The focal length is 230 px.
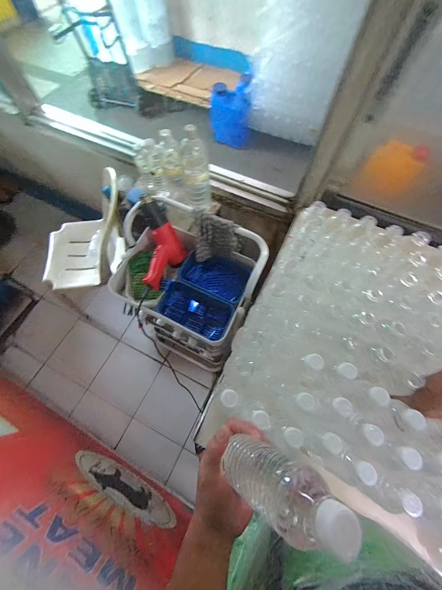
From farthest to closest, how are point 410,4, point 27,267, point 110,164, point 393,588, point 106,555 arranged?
point 27,267
point 110,164
point 106,555
point 410,4
point 393,588

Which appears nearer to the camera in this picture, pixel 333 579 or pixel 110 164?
pixel 333 579

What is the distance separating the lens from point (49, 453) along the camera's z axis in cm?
76.5

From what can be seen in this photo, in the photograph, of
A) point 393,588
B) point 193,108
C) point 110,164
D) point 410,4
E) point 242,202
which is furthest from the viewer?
point 193,108

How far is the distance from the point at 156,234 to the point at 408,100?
5.620 feet

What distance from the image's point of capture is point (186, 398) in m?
1.231

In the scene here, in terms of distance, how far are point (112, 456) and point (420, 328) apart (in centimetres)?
121.2

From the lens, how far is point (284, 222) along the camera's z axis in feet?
2.617

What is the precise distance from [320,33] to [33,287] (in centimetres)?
224.4

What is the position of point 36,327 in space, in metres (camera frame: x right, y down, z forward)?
(-1.107, 0.193, 1.365)

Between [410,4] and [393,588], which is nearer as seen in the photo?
[393,588]

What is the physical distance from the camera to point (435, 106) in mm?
1274

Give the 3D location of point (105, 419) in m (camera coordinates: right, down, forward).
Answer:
(-0.570, 0.615, 1.124)

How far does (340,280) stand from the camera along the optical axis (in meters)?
0.462

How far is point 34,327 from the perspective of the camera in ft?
4.470

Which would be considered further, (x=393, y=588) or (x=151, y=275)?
(x=151, y=275)

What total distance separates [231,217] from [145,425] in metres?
1.098

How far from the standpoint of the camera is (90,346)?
1.289 meters

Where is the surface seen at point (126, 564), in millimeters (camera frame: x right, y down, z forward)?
(-229, 648, 549)

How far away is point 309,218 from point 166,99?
2387 mm

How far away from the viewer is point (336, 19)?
117.2 centimetres

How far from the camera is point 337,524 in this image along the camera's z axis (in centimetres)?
14.8

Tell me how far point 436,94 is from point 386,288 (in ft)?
5.232
